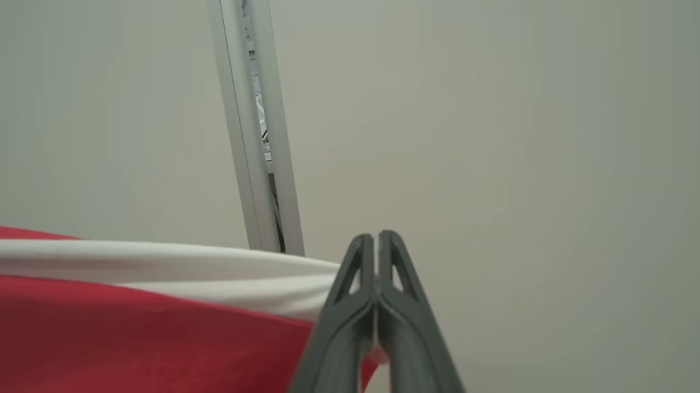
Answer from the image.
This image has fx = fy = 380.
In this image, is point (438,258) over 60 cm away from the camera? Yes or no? no
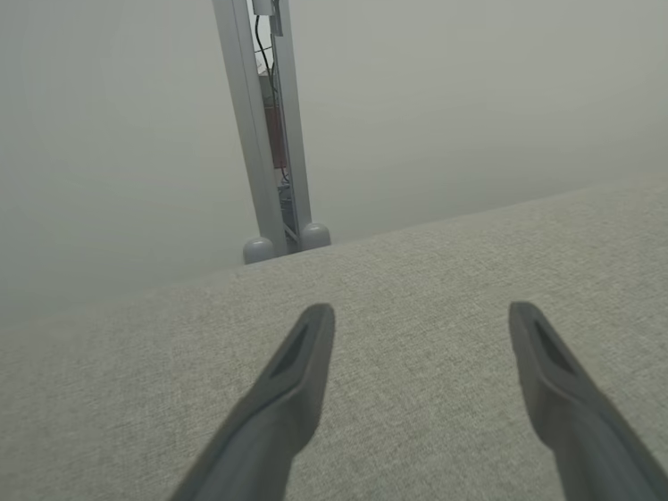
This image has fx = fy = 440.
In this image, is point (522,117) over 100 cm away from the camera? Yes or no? no
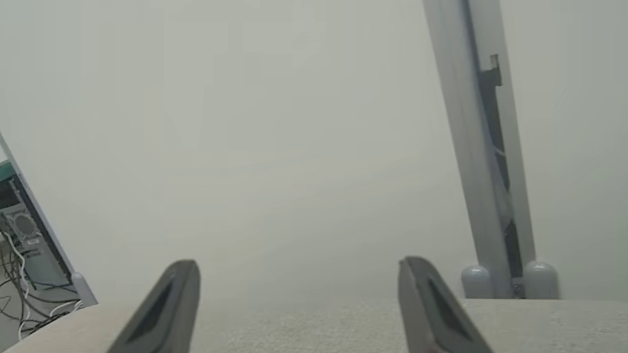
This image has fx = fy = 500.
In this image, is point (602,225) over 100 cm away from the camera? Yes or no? no
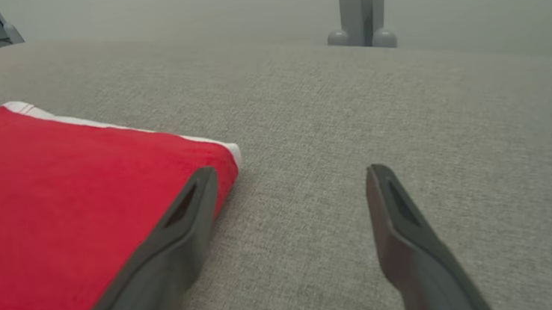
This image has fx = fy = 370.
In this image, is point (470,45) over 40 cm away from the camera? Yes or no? yes
